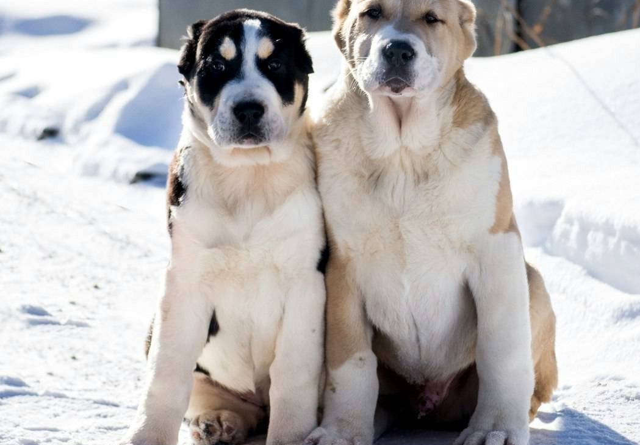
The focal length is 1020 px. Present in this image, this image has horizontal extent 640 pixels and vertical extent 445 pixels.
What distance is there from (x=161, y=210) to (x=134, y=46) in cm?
621

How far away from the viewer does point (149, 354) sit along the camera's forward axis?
4.21 m

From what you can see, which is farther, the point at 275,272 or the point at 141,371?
the point at 141,371

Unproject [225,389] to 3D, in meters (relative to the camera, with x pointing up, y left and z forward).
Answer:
(-0.75, 0.43, 4.59)

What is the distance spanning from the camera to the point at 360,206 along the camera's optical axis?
4237 mm

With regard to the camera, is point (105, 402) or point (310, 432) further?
point (105, 402)

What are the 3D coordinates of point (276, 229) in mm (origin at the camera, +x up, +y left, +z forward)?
(-27, 179, 4163)

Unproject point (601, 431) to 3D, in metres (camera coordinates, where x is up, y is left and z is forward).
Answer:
(-0.92, -1.24, 4.45)

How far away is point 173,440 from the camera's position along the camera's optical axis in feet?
13.2

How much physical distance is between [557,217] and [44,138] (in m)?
5.11

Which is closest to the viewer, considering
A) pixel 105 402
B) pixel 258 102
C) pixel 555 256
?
pixel 258 102

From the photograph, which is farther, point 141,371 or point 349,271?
point 141,371

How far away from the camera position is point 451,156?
13.9 feet

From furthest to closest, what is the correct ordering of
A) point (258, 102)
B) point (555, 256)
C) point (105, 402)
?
point (555, 256)
point (105, 402)
point (258, 102)

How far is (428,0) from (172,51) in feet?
23.7

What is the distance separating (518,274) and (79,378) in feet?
7.60

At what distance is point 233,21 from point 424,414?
1.95 metres

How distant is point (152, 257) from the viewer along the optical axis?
23.4 feet

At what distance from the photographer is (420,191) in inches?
166

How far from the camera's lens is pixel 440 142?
4283 mm

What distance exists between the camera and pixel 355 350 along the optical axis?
4225mm

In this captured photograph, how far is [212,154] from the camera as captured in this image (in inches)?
170

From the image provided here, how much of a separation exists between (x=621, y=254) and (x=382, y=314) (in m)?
2.10
